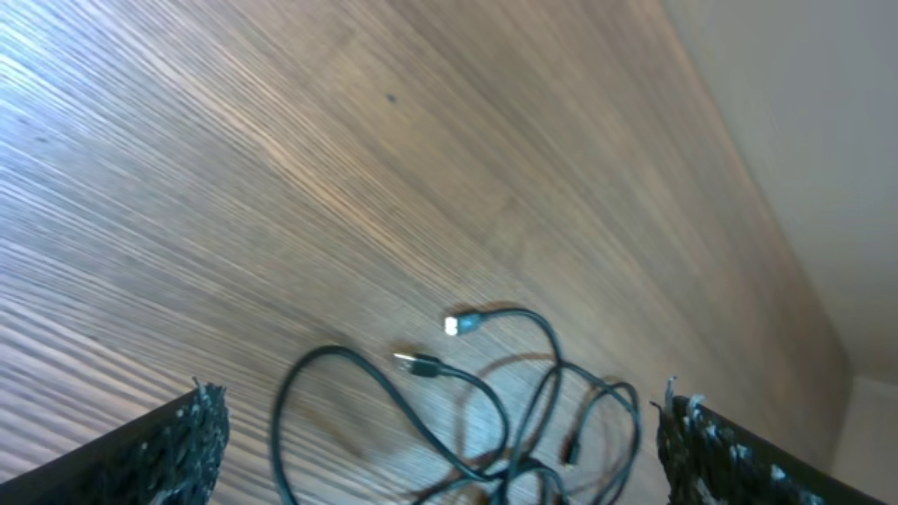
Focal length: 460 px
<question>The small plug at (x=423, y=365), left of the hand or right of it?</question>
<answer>Relative to the end effector, the small plug at (x=423, y=365) falls on the left.</answer>
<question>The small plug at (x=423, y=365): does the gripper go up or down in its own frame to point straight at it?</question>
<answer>In the gripper frame, the vertical direction toward the small plug at (x=423, y=365) is down.</answer>
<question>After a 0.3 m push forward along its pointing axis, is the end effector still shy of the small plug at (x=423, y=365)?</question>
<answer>nope</answer>
